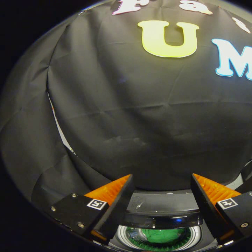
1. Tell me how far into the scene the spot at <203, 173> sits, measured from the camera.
64.7 centimetres
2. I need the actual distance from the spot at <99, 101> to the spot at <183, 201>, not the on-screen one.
55.5 centimetres
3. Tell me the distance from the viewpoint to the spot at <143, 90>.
50.6 centimetres
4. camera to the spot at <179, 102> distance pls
50.6 centimetres
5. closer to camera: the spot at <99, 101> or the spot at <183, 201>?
The spot at <183, 201>
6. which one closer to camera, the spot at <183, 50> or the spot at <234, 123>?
The spot at <183, 50>
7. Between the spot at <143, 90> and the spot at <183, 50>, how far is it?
31.4 centimetres
